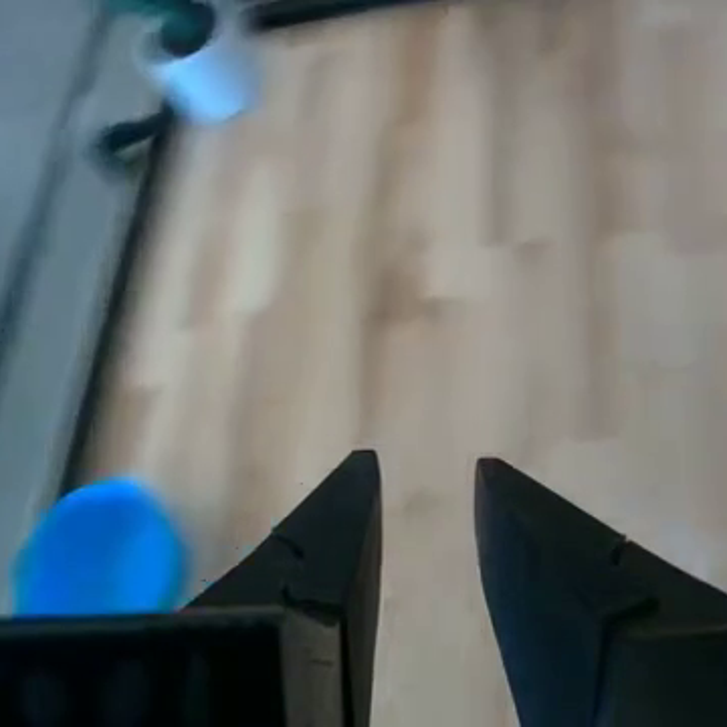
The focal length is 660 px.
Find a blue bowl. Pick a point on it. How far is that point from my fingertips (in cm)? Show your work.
Where the fingertips would meet: at (433, 484), depth ≈ 11.0 cm
Blue bowl: at (106, 554), depth ≈ 48.8 cm
Forward = object depth - fingertip depth = 48.8 - 11.0 = 37.8 cm
Right of the fingertips ≈ -21.1 cm
Down from the fingertips ≈ 11.9 cm
Straight-line distance = sqrt(forward^2 + right^2 + down^2) = sqrt(37.8^2 + (-21.1)^2 + 11.9^2) = 44.9 cm
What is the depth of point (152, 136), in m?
0.642
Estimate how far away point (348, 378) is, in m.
0.499
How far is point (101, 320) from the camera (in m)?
0.571
